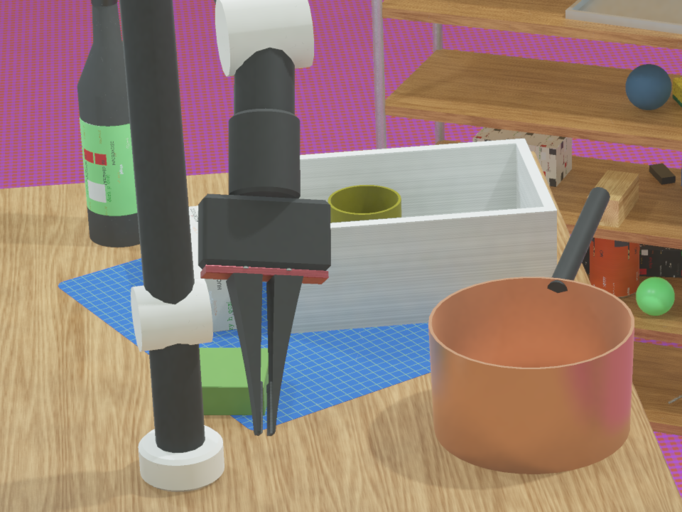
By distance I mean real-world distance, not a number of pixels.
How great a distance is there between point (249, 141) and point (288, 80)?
0.062 m

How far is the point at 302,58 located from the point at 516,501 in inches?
23.30

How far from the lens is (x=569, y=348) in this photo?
2.676 metres

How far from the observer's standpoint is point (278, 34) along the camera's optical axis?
81.32 inches

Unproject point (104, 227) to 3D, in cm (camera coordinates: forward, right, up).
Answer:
(302.5, -27.0, 3.2)

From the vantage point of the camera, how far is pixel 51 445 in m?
2.615

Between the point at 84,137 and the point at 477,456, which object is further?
the point at 84,137

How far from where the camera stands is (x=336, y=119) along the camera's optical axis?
5085 mm

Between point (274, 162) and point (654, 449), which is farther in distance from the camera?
point (654, 449)

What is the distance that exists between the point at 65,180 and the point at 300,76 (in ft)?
2.121

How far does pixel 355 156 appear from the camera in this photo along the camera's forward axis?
9.662 ft

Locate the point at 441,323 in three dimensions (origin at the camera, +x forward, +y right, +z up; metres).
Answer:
(2.618, 0.100, -0.066)

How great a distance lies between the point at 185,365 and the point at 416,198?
1.860 feet

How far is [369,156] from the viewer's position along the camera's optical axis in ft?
9.668

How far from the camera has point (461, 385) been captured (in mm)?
2522

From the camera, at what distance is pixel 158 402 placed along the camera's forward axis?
98.68 inches
